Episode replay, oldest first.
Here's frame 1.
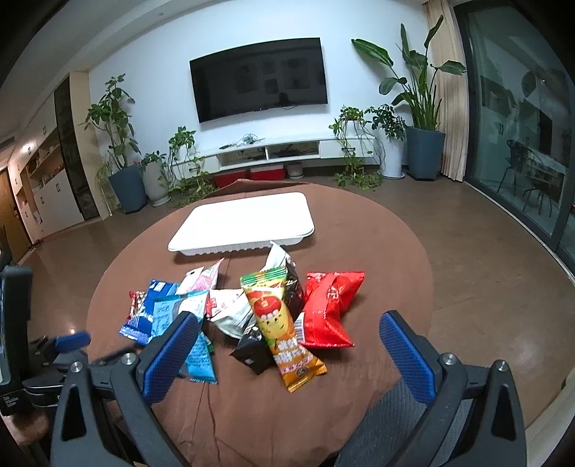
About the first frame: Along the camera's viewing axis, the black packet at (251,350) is 7.2 inches out.
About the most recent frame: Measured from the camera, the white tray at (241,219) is 18.6 inches away.
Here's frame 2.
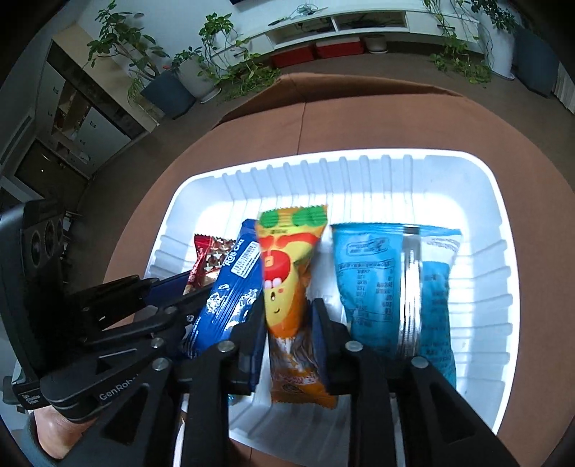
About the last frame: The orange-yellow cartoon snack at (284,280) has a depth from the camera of 3.5 inches.
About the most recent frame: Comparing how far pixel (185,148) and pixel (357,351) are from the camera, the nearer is pixel (357,351).
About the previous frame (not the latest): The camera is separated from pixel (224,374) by 8.1 inches.
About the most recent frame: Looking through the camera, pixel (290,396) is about 3.5 inches away.
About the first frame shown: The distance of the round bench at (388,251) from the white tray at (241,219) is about 12.1 inches.
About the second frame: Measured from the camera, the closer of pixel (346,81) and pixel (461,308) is pixel (461,308).
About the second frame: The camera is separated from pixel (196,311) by 4.3 inches.
